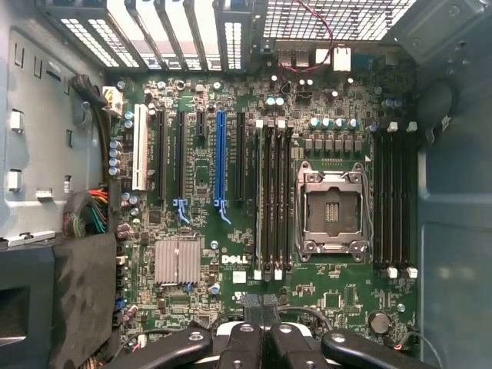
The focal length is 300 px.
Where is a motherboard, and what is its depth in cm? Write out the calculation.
Pixel: (248, 173)
Endpoints: (122, 206), (385, 202)
Size in the image = sqrt((385 - 122)^2 + (206 - 202)^2) = 263 px
Physical size ≈ 27.3 cm
Depth = focal length * physical size / size in the image = 300 * 27.3 / 263 = 31.1 cm
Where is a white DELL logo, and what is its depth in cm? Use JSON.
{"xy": [234, 259], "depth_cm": 31.5}
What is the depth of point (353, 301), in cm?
31.7
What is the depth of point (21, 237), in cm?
19.8
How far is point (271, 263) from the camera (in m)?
0.31
